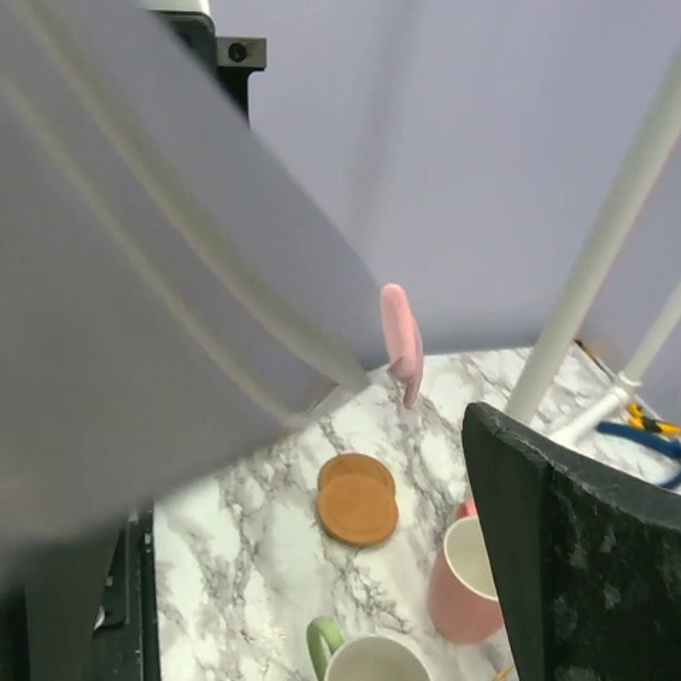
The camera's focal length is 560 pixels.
Suppose the pink mug @ (464, 609) were carried across to the other side of the gripper. Would the gripper then be to the left of it, as the camera sees it?

No

If the pink mug @ (464, 609) were pushed sideways toward the image's nearest edge, would it go left or right?

Right

